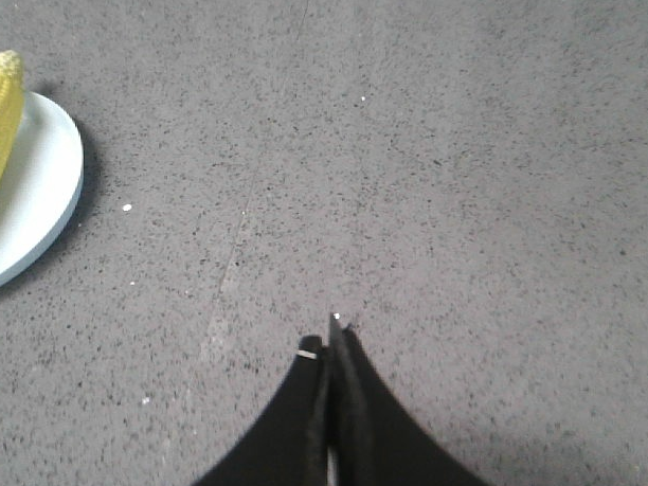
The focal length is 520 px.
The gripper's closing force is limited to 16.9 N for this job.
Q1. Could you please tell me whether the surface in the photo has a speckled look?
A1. Yes, the surface is covered in small light specks.

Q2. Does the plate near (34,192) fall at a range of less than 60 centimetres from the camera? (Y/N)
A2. Y

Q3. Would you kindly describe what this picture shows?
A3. A dark gripper points over a speckled grey surface, with a pale plate holding a yellow object partly visible at the left edge.

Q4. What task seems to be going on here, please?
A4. Possibly picking or placing a yellow object

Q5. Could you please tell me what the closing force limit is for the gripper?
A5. The closing force limit is 16.9 N.

